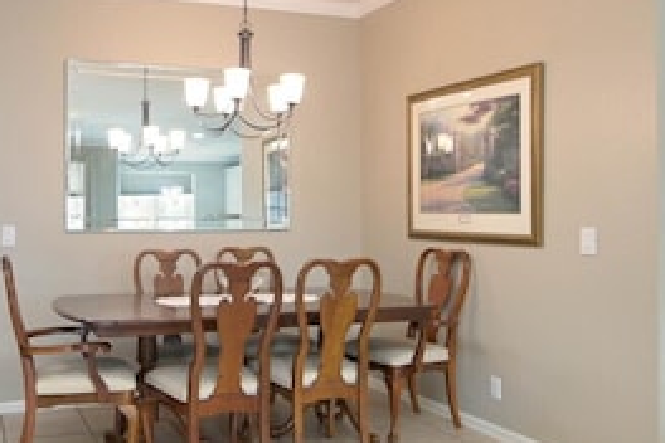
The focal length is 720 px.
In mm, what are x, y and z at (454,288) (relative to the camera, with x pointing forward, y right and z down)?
(4227, 655, 373)

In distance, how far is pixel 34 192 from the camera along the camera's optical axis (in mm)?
4255

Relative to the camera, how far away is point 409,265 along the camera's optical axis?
4.75 m

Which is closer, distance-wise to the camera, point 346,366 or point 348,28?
point 346,366

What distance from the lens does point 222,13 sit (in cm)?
479

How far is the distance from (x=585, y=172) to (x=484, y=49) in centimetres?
98

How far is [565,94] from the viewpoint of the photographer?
12.0ft

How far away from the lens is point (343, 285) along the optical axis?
335 centimetres

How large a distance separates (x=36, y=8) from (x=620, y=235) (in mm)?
3508

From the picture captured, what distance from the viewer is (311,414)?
14.9 ft

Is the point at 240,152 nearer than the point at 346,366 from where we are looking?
No

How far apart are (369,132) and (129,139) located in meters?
1.70

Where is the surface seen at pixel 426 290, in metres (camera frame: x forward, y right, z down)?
(4.50, 0.54, 0.42)

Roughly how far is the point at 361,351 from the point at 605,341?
108 cm

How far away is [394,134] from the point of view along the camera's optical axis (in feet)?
16.0

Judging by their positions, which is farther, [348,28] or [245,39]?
[348,28]

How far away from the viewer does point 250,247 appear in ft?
15.8

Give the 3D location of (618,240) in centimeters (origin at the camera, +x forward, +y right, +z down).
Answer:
(340, 122, 8)

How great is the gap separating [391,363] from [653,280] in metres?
1.30

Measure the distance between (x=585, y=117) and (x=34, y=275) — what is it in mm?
3216

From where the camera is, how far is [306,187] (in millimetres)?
5083
